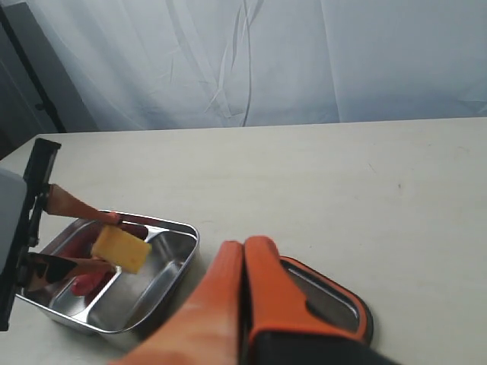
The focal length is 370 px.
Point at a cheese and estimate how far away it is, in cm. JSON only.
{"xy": [120, 249], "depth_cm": 42.0}
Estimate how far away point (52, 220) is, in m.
0.665
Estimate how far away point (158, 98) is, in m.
0.887
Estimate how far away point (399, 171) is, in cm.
55.2
